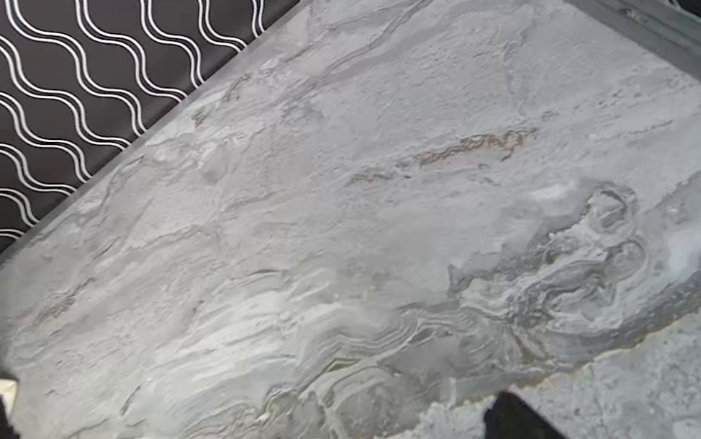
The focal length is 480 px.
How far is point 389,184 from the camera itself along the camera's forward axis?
1.127 feet

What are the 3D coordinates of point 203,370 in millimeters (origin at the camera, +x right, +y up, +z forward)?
(-105, -98, 339)

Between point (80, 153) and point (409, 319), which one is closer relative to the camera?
point (409, 319)

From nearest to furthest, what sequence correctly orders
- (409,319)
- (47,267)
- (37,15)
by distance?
(409,319)
(37,15)
(47,267)

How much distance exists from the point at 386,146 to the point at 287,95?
0.356 ft

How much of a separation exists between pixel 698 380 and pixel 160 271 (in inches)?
13.09

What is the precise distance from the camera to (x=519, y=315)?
0.947 ft

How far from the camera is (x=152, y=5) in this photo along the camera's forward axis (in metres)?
0.416

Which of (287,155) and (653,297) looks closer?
(653,297)

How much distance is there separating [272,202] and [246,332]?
0.091 meters

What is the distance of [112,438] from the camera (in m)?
0.343

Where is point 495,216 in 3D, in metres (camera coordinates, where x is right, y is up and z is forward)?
(0.082, 0.004, 0.312)

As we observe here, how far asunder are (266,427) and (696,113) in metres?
0.294

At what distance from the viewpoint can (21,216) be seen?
49.6 centimetres

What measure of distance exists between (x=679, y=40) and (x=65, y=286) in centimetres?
49.4

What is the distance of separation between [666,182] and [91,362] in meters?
0.403

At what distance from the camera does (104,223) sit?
43.7cm

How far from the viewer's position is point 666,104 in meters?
0.304

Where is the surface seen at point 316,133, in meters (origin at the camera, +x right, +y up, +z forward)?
(-0.029, 0.064, 0.380)

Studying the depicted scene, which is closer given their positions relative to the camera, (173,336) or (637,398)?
(637,398)

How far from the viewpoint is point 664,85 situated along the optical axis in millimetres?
308

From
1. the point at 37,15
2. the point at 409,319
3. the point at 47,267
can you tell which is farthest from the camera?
the point at 47,267

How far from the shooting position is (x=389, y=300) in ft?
1.031
